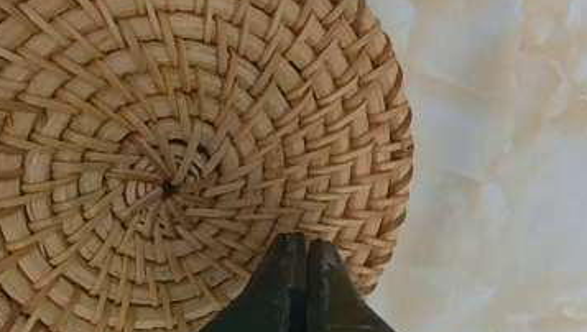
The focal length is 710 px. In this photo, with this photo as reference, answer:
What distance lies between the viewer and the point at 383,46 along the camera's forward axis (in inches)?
5.92

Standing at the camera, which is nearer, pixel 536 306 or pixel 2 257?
pixel 2 257

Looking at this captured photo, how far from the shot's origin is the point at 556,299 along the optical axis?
7.69 inches

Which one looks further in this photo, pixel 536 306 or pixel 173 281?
pixel 536 306

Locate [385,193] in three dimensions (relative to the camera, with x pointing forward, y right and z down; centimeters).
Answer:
(15.7, 2.0, 0.6)

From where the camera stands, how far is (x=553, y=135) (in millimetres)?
182

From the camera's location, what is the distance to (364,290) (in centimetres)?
16.2

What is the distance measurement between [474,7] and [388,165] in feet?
0.14

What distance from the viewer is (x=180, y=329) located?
0.14m

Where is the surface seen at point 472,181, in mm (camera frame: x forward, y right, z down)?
(175, 44, 4)

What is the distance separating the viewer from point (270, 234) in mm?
149

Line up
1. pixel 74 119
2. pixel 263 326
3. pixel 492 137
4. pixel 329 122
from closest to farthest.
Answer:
1. pixel 263 326
2. pixel 74 119
3. pixel 329 122
4. pixel 492 137

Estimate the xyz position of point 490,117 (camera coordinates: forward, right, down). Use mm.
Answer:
(173, 48, -12)

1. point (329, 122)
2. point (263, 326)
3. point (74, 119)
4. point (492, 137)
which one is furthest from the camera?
point (492, 137)

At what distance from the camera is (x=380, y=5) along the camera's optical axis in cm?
15.5

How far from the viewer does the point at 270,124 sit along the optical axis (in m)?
0.14

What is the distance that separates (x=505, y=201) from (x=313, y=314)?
97 millimetres

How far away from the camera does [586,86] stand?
0.18m

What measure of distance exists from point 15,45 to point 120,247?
42 millimetres

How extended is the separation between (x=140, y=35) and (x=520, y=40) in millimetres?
93

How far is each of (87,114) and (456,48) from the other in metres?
0.09

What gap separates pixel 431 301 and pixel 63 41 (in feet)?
0.36

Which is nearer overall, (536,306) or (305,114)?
(305,114)
